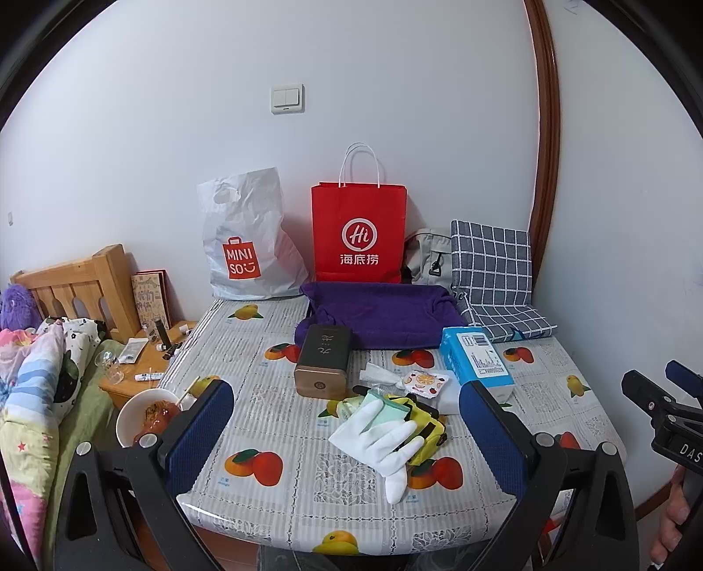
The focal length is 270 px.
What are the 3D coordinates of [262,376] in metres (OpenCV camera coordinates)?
(-0.151, 0.126, 0.453)

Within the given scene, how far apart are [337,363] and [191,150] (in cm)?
73.0

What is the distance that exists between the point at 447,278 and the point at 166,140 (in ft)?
3.053

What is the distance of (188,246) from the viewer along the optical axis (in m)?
0.753

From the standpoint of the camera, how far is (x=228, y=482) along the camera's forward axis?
0.276m

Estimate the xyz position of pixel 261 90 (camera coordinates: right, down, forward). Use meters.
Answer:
(-0.233, -0.584, 0.535)

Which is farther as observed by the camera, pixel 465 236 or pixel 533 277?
pixel 533 277

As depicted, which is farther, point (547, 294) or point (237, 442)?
point (547, 294)

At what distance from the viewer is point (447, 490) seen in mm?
276

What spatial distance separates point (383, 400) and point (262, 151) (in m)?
0.679

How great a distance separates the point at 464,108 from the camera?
0.567 metres

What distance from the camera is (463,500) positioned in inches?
10.20

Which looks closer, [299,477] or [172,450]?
[172,450]

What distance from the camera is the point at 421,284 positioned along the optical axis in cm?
70.6

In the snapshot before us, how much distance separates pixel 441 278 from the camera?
678 millimetres

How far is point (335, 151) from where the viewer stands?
640mm

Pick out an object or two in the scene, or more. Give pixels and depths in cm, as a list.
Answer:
- red paper shopping bag (358, 233): 63.9 cm
- white plastic bag (246, 246): 55.7 cm

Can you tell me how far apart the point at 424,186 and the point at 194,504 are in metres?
0.859
